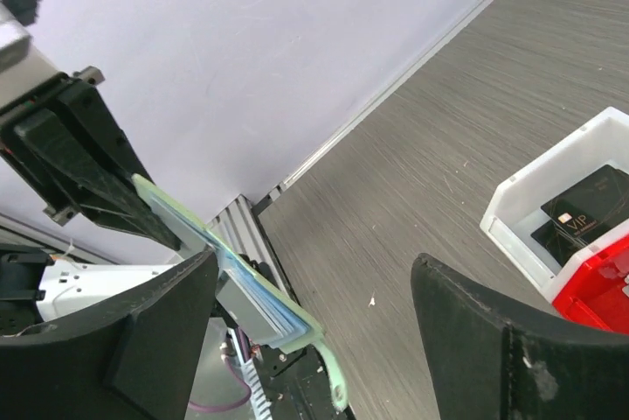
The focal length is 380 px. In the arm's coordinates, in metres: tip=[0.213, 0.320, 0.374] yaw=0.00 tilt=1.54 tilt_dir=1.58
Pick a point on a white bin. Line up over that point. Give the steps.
White bin: pixel (615, 142)
Going straight down, the gripper lands at: (494, 412)
Gap right in the picture ≈ 0.204 m
Gap up in the picture ≈ 0.231 m
Picture right, in the arm's axes = (cos(yaw), sin(yaw)) = (cos(0.00), sin(0.00)) = (1.000, 0.000)
Picture up, in the arm's axes = (-sin(yaw), cos(yaw)) = (0.000, 1.000)
Move = gap right * picture right + gap up * picture up = 0.204 * (1.000, 0.000) + 0.231 * (0.000, 1.000) = (0.204, 0.231) m
New position = tip + move = (0.213, 0.320) + (0.204, 0.231) = (0.417, 0.551) m
Distance to move = sqrt(0.204^2 + 0.231^2) = 0.308 m
Lined up to begin with (within 0.02 m)? 0.308 >= 0.02, so no
